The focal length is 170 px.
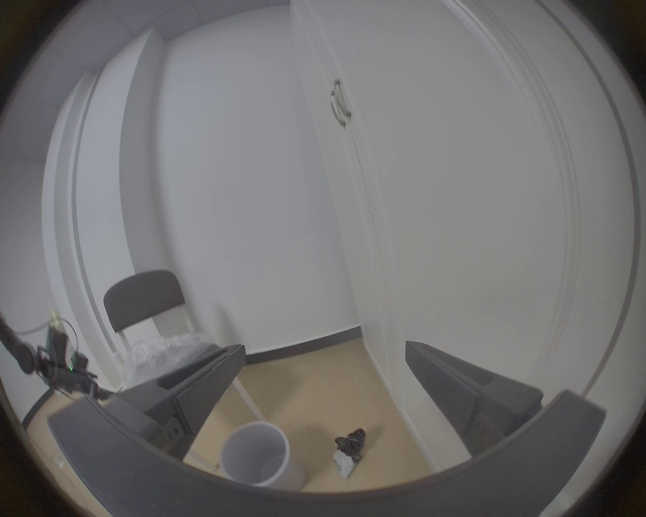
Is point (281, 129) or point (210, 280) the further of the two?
point (210, 280)

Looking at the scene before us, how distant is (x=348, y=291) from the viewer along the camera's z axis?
3.419 ft

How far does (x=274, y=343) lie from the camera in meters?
1.043

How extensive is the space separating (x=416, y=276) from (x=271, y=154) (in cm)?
96.2

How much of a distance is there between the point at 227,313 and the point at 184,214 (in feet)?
2.156

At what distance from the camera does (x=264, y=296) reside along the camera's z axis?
3.245ft

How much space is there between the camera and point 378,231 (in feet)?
1.239

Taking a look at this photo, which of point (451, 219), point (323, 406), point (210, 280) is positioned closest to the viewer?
point (451, 219)

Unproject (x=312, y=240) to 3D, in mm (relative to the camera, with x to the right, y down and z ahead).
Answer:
(-58, -105, 973)

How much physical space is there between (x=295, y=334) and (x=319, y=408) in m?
0.479

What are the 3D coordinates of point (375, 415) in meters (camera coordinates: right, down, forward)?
(0.219, 0.648, 0.554)

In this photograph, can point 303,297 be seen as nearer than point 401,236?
No

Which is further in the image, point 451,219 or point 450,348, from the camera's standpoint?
point 450,348

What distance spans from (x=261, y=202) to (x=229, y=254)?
34.8 cm

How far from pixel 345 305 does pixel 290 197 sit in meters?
0.715

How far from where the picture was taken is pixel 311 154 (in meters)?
0.893

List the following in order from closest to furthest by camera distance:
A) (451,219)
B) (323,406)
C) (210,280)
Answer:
(451,219), (323,406), (210,280)

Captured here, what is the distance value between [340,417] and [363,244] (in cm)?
72.8

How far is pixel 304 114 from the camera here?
0.841 metres

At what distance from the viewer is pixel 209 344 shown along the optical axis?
57.8 centimetres

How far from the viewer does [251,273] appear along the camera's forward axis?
959 mm

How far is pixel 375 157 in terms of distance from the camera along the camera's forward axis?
0.290 m

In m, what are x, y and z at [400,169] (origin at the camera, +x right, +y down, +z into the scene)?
(0.117, -0.136, 0.234)
